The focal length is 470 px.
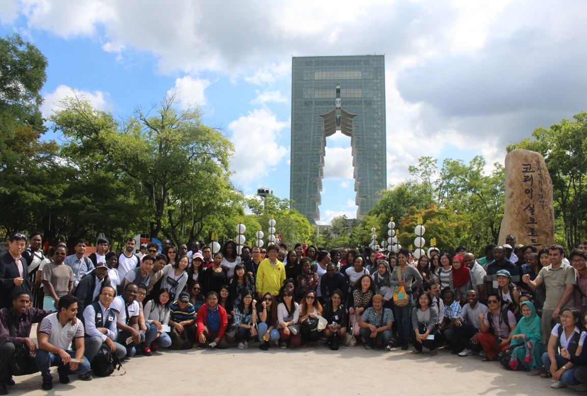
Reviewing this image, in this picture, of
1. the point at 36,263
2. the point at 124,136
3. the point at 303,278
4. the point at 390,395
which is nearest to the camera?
the point at 390,395

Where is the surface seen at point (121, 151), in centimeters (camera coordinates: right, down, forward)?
(-741, -202, 2041)

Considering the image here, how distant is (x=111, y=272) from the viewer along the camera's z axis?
22.0 feet

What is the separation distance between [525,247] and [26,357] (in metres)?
7.27

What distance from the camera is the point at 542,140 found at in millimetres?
22562

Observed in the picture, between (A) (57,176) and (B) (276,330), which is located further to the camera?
(A) (57,176)

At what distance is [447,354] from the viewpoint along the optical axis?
7055 millimetres

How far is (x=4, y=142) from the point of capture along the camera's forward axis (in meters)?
20.6

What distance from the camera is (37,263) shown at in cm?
636

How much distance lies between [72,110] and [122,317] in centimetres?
1769

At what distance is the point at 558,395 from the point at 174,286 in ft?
17.3

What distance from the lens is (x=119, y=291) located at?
23.2 feet

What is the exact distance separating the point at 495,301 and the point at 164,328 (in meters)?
4.73

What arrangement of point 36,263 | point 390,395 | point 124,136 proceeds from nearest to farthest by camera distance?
point 390,395
point 36,263
point 124,136

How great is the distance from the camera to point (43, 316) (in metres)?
5.36

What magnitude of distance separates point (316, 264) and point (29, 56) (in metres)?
18.0

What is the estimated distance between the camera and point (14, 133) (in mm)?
19828

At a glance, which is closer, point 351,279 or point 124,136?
point 351,279

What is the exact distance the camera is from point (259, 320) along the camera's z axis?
24.7ft

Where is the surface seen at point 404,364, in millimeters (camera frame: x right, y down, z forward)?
(1499, 2247, 6410)

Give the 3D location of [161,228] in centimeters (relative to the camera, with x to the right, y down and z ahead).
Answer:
(-699, 162, 2516)

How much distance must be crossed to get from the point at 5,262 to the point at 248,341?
11.9 feet

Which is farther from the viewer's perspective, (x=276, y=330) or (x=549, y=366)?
(x=276, y=330)
